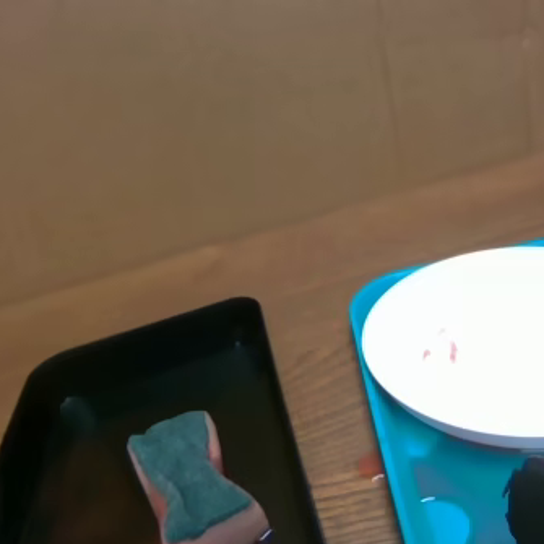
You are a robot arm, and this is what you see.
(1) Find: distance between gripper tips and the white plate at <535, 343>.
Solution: Roughly 11.6 inches.
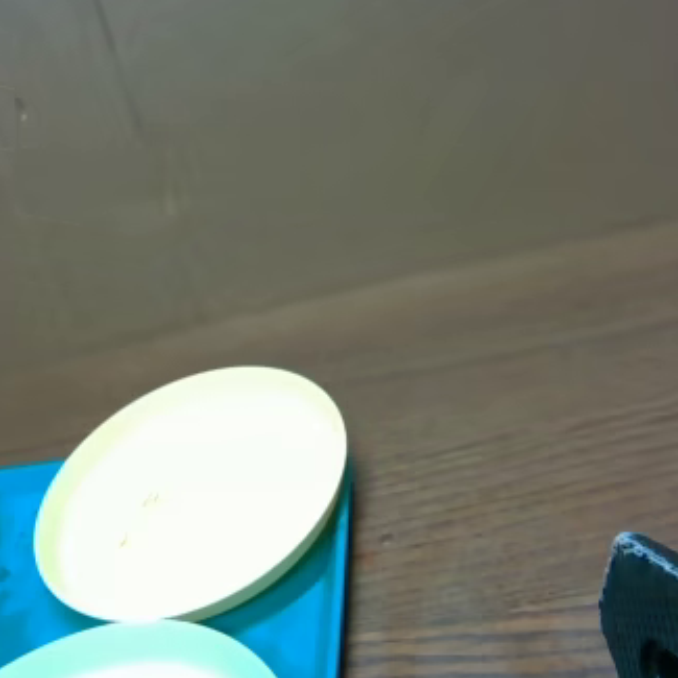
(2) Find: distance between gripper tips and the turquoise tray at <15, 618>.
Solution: Roughly 12.9 inches.
